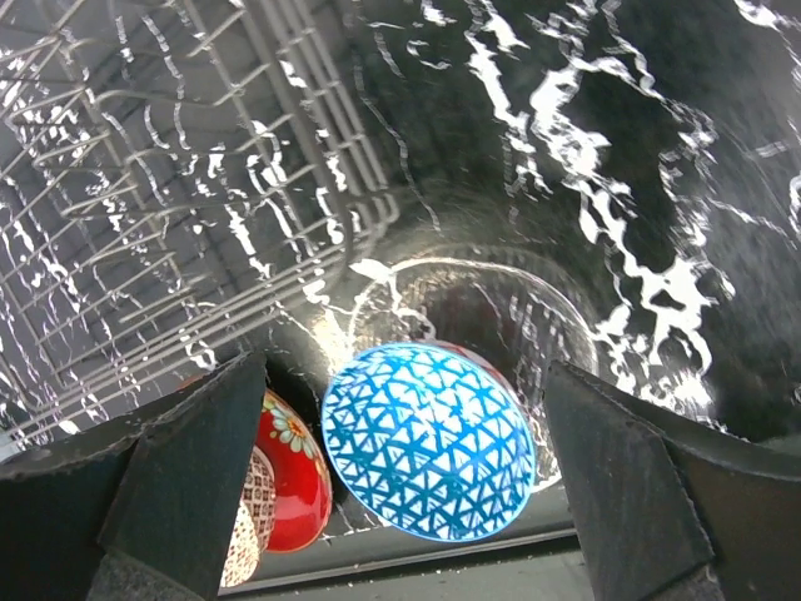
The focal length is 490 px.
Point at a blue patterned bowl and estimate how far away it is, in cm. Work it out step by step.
Pixel: (429, 443)
Endpoints: (335, 378), (523, 504)
Span in pixels = sqrt((523 - 335)**2 + (504 - 378)**2) = 226 px
Real span ~ 11.5 cm
Distance = focal length * real span / span in pixels = 490 * 11.5 / 226 = 24.9 cm
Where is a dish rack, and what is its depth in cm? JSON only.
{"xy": [193, 182], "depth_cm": 33.9}
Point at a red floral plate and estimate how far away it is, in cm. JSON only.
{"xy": [304, 495], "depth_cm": 35.6}
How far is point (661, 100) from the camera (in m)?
0.224
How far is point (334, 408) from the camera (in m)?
0.269
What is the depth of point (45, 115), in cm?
37.4
